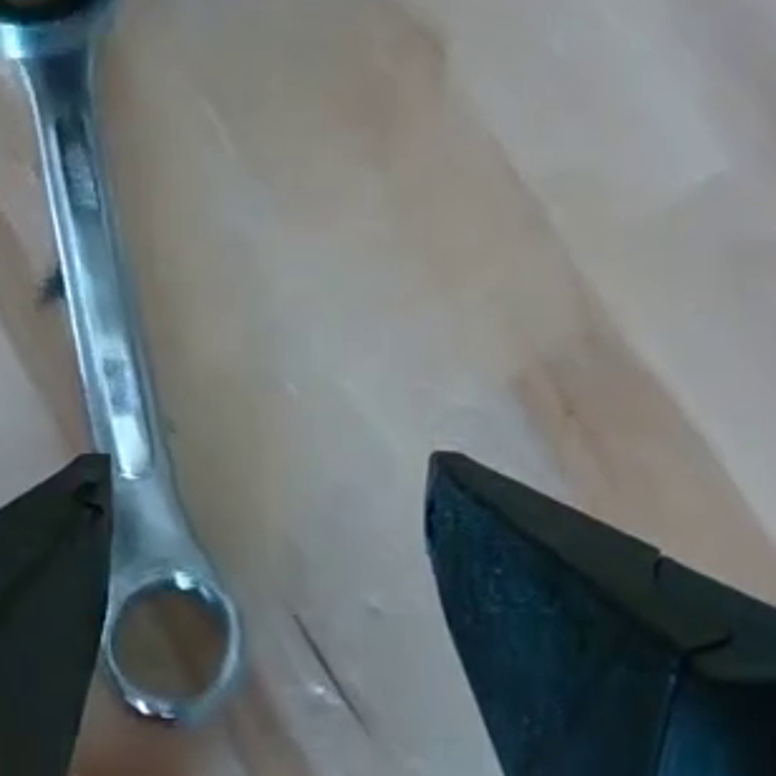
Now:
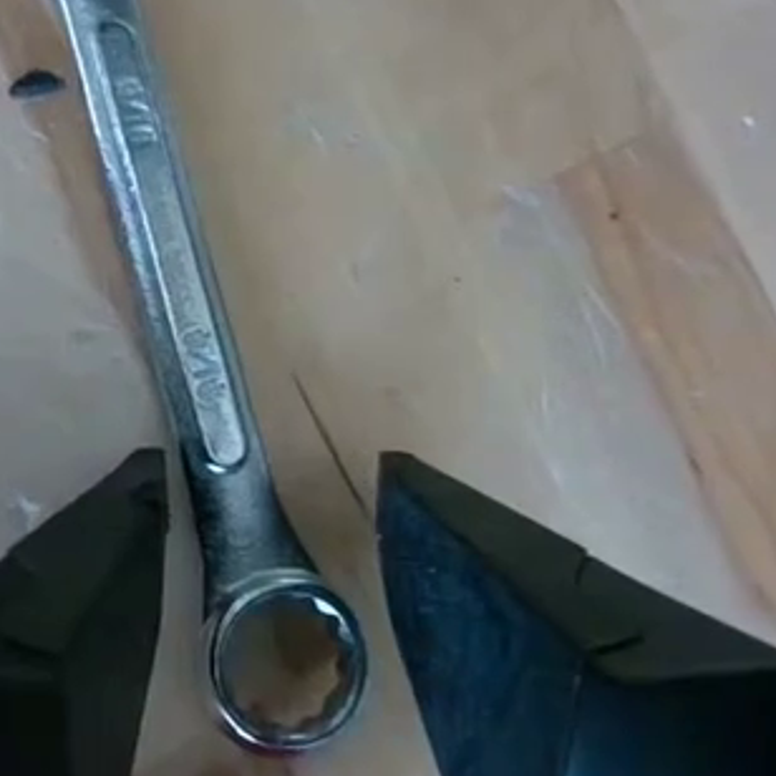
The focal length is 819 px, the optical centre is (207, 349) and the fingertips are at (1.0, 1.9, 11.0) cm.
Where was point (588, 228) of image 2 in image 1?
[544, 429]
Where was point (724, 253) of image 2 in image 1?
[679, 438]
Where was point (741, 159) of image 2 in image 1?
[683, 346]
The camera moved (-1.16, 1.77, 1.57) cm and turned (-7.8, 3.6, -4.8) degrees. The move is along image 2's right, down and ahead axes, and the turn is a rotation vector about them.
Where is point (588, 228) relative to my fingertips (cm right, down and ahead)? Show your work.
Match in image 1: (544, 429)
Lens distortion: small
With the camera's turn undone = (544, 429) rotated by (7.8, -3.6, 4.8) degrees = (480, 342)
Disparity in y = 342 - 228 = 114 px
Pixels from centre = 342 - 349 = -7 px
Depth = (focal length · move down - pixels from centre · move ahead) / disparity = (819 · 1.77 - (-7) · 1.57) / 114 = (1449.63 - (-10.99)) / 114 = 1460.62 / 114 = 12.8 cm
Right of the camera = (x - centre x) · depth / focal length = (588 - 207) · 12.8 / 819 = 6.0 cm
Down from the camera = (y - centre y) · depth / focal length = (228 - 349) · 12.8 / 819 = -1.9 cm
From the fingertips = (right, down, depth) - fingertips = (6.0, -1.9, 12.8) - (1.0, 1.9, 11.0) = (5.0, -3.8, 1.8) cm
Between the fingers? no
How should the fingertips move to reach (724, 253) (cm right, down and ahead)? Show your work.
Match in image 1: (679, 438)
Lens distortion: small
With the camera's turn undone = (679, 438) rotated by (7.8, -3.6, 4.8) degrees = (605, 361)
Disparity in x = 605 - 724 = -119 px
Pixels from centre = 605 - 207 = 398 px
Depth = (focal length · move right - pixels from centre · move ahead) / disparity = (819 · (-1.16) - 398 · 1.57) / (-119) = (-950.04 - 624.86) / (-119) = -1574.9 / (-119) = 13.2 cm
Right of the camera = (x - centre x) · depth / focal length = (724 - 207) · 13.2 / 819 = 8.3 cm
Down from the camera = (y - centre y) · depth / focal length = (253 - 349) · 13.2 / 819 = -1.5 cm
From the fingertips = (right, down, depth) - fingertips = (8.3, -1.5, 13.2) - (1.0, 1.9, 11.0) = (7.3, -3.4, 2.2) cm
Between the fingers? no
